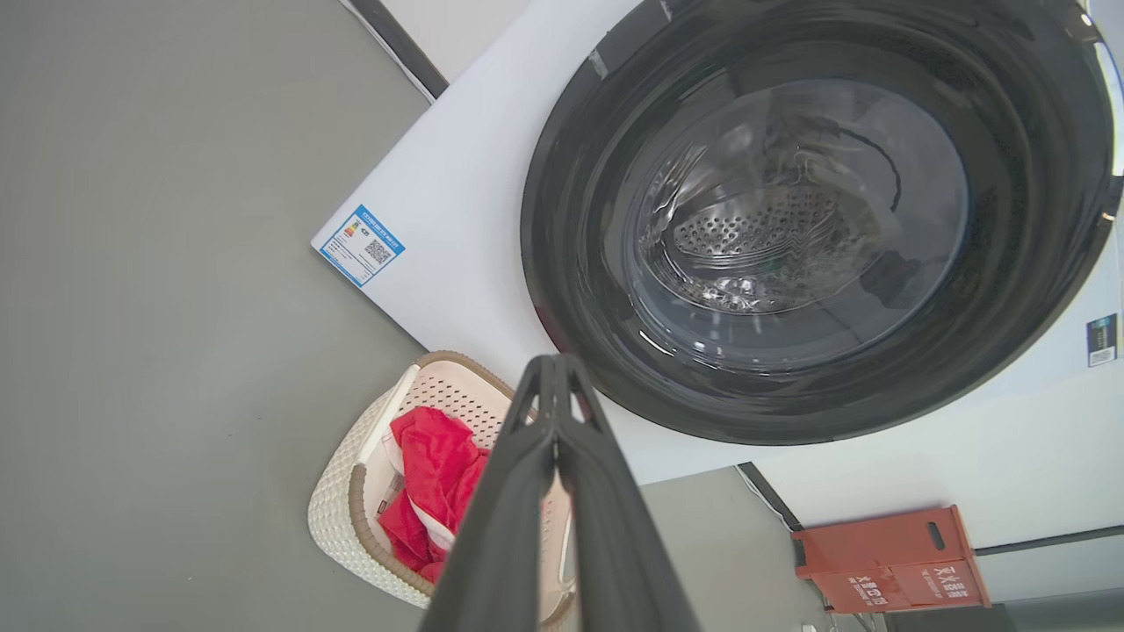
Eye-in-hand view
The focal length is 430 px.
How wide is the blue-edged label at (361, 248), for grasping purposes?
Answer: 6.7 centimeters
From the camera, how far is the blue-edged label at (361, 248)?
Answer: 52.9 centimeters
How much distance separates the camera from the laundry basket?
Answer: 51.9 centimeters
